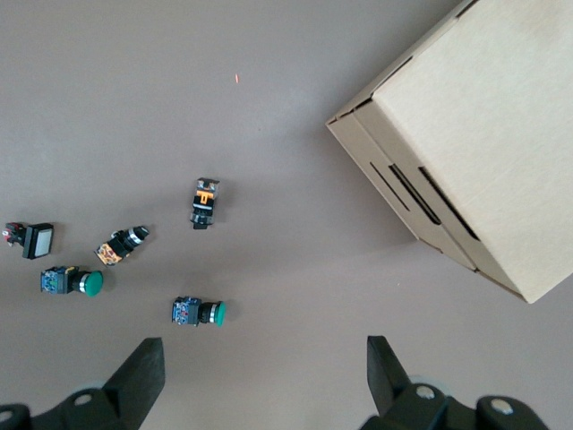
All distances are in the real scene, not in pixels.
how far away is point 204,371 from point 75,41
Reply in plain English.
The real-world distance between point 75,41 and point 204,371 is approximately 54.7 cm.
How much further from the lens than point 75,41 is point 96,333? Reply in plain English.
Point 96,333 is more remote from the camera than point 75,41 by 7.4 cm.
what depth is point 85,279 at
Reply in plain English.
Point 85,279 sits 51.7 cm from the camera.
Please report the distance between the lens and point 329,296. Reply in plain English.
Point 329,296 has a depth from the camera of 57.6 cm.
